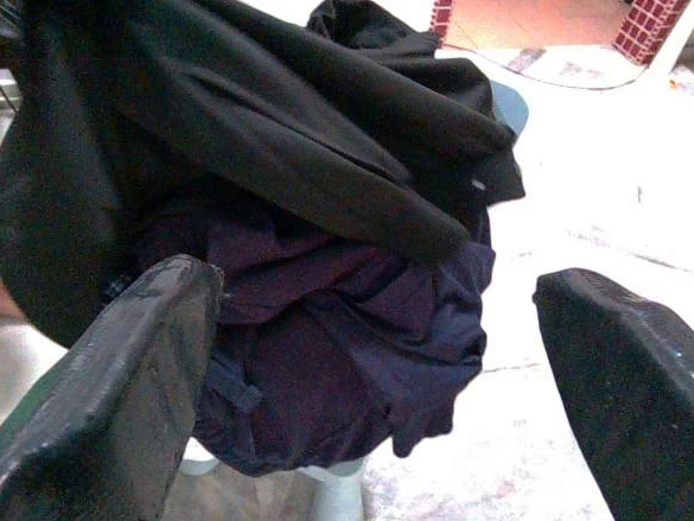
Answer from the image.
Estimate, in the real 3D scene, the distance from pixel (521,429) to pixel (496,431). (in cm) That's roughly 4.8 cm.
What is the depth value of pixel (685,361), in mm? Close to 63 mm.
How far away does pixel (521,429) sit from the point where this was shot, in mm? Somewhere near 866 mm.
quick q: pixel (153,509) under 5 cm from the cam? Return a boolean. False
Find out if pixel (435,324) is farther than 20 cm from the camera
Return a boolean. True
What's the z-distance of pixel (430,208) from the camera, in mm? The camera is 287 mm from pixel (430,208).
